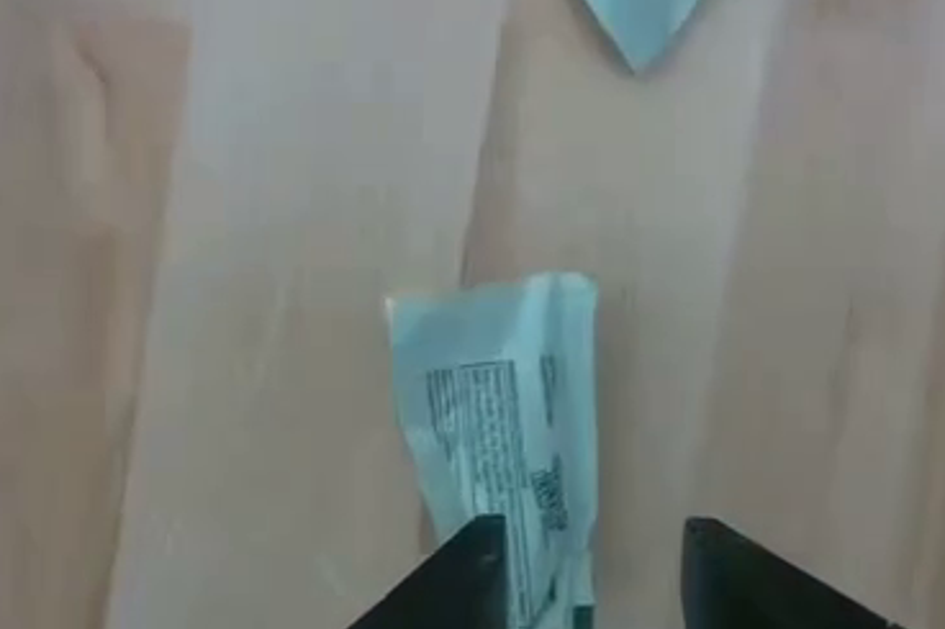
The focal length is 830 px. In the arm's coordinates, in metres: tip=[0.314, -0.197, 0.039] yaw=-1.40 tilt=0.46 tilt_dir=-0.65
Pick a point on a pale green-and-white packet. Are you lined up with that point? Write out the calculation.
Pale green-and-white packet: pixel (496, 340)
Going straight down, the gripper lands at: (535, 521)
Offset right in the picture: about -0.006 m
Offset up in the picture: about 0.028 m
Picture right, in the arm's axes = (cos(yaw), sin(yaw)) = (cos(-1.40), sin(-1.40)) = (0.170, -0.985)
Picture up, in the arm's axes = (-sin(yaw), cos(yaw)) = (0.985, 0.170)
Move = offset right * picture right + offset up * picture up = -0.006 * (0.170, -0.985) + 0.028 * (0.985, 0.170) = (0.027, 0.011) m
Goal = tip + move = (0.314, -0.197) + (0.027, 0.011) = (0.341, -0.186) m
Distance to move = sqrt(0.027^2 + 0.011^2) = 0.029 m
Lined up (within 0.02 m)? 0.029 >= 0.02, so no
